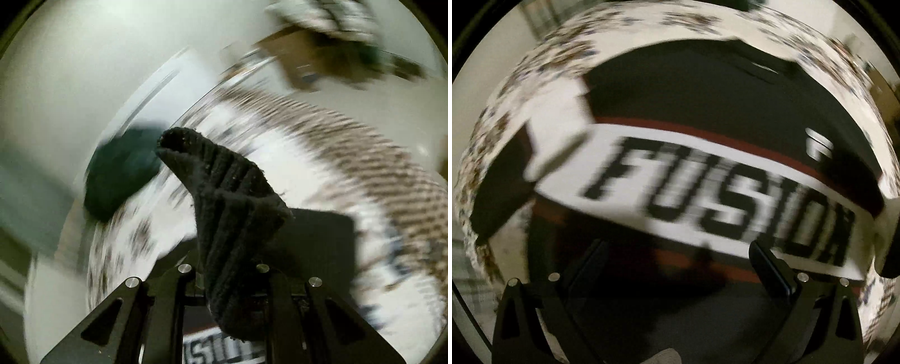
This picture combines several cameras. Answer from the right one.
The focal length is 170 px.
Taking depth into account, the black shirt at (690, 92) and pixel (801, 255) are 30.3 centimetres apart.
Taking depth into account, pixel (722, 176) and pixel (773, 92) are 22.5 centimetres apart.
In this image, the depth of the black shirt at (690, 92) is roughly 25.3 centimetres.
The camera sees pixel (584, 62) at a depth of 29.0 centimetres.
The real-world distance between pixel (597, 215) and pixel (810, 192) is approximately 30.3 centimetres.
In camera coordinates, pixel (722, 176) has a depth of 21.2 centimetres.
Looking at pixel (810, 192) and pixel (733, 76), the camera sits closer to pixel (810, 192).
